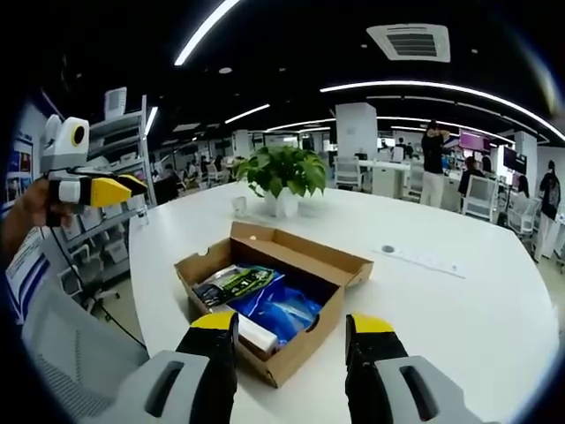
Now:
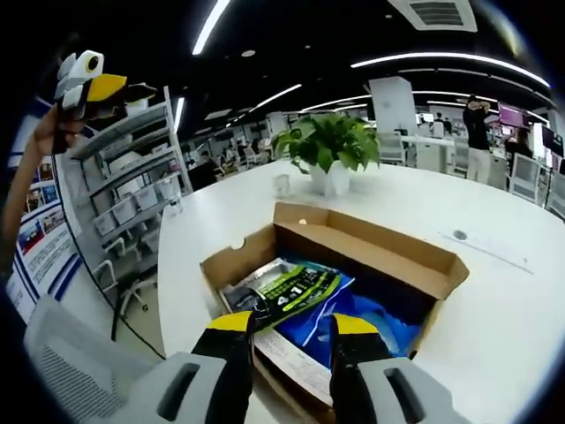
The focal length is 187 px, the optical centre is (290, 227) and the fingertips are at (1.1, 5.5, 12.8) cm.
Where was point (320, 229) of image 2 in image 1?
[266, 243]
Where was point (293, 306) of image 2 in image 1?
[242, 292]
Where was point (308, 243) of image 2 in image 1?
[255, 252]
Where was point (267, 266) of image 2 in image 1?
[224, 270]
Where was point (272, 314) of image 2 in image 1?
[227, 297]
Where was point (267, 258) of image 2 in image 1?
[225, 264]
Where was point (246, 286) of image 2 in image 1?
[209, 283]
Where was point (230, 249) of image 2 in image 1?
[197, 255]
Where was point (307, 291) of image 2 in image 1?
[252, 283]
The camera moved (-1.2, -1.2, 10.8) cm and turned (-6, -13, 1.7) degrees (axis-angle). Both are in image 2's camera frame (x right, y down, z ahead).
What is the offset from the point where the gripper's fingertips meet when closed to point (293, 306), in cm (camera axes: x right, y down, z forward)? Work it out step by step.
In image 1: (242, 292)
Lens distortion: small
Without the rotation = (242, 292) rotated by (6, 13, -1.7) degrees = (288, 270)
Shift in y = 270 - 306 = -36 px
Pixels from centre = 270 - 227 = 43 px
Depth = (focal length × move down - pixels from centre × move ahead) / shift = (187 × (-1.2) - 43 × 10.8) / (-36) = (-224.4 - 464.4) / (-36) = -688.8 / (-36) = 19.1 cm
Right of the camera ≈ 0.4 cm
Down from the camera ≈ 8.6 cm
From the fingertips = (right, down, depth) - fingertips = (0.4, 8.6, 19.1) - (1.1, 5.5, 12.8) = (-0.7, 3.1, 6.3) cm
Would closing now pinch that exact spot? no
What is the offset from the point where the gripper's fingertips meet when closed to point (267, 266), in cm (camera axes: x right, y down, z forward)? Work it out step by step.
In image 1: (224, 270)
Lens distortion: too large to triangulate
Estimated depth ≈ 31.8 cm
Right of the camera ≈ -4.1 cm
Down from the camera ≈ 6.8 cm
From the fingertips = (right, down, depth) - fingertips = (-4.1, 6.8, 31.8) - (1.1, 5.5, 12.8) = (-5.2, 1.3, 19.0) cm
Would closing now pinch that exact spot? no
